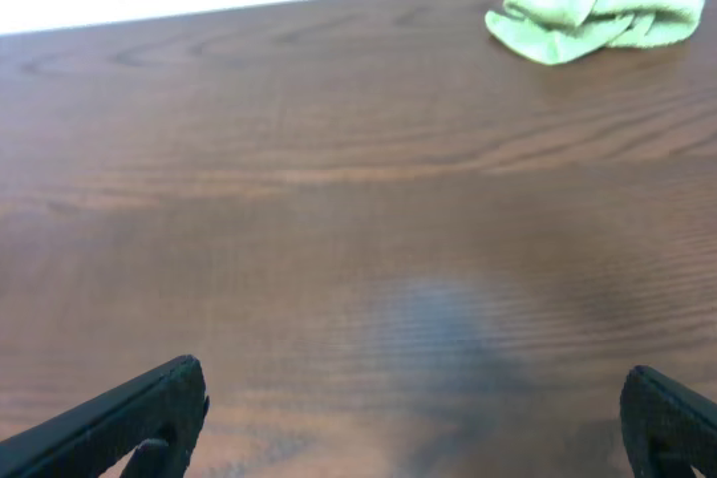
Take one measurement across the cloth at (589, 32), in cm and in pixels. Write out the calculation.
Real size ~ 18.6 cm
Opposite edges: (490, 32), (692, 32)
Apparent size = 692 - 490 = 202 px
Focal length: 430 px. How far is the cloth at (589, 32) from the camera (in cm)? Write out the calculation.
Distance from the camera = focal length * real size / apparent size = 430 * 18.6 / 202 = 39.6 cm
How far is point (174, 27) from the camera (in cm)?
53.2
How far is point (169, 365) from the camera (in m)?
0.086
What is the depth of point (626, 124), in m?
0.341
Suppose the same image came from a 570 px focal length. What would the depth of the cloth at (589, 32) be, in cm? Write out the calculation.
Distance from the camera = focal length * real size / apparent size = 570 * 18.6 / 202 = 52.5 cm
